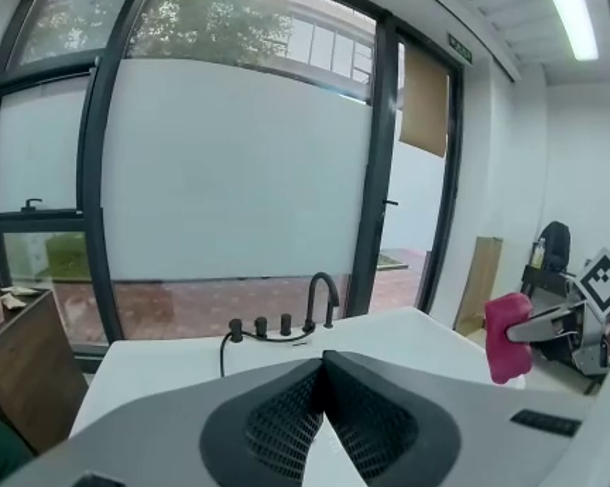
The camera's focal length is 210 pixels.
**Question:** Where along the depth axis is point (322,254), counting from the camera?
Options: 116.5 centimetres | 66.8 centimetres
**Answer:** 116.5 centimetres

**Question:** Estimate, in the real 3D scene, the distance from point (404,144) to point (365,133).
Options: 18.5 centimetres | 50.3 centimetres | 83.0 centimetres | 30.5 centimetres
**Answer:** 30.5 centimetres

**Question:** Is the distance from the camera to point (264,211) greater than the distance to point (401,356)?
Options: Yes | No
**Answer:** Yes

